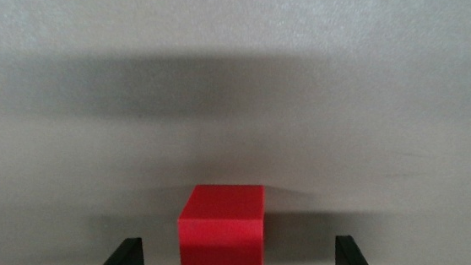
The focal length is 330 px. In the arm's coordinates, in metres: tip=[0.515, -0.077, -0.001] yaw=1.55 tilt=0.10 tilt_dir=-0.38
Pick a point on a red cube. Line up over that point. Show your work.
Red cube: at (220, 219)
Where the gripper would land: (239, 242)
Offset right in the image ≈ -0.005 m
Offset up in the image ≈ 0.027 m
Image right, in the arm's axes = (cos(yaw), sin(yaw)) = (cos(1.55), sin(1.55)) = (0.021, 1.000)
Image up, in the arm's axes = (-sin(yaw), cos(yaw)) = (-1.000, 0.021)
Move = offset right · image right + offset up · image up = -0.005 · (0.021, 1.000) + 0.027 · (-1.000, 0.021) = (-0.027, -0.004) m
Target = tip + move = (0.515, -0.077) + (-0.027, -0.004) = (0.488, -0.081) m
Distance to move = √((-0.027)² + (-0.004)²) = 0.027 m
Lined up before moving (within 0.02 m)? 0.027 ≥ 0.02, so no
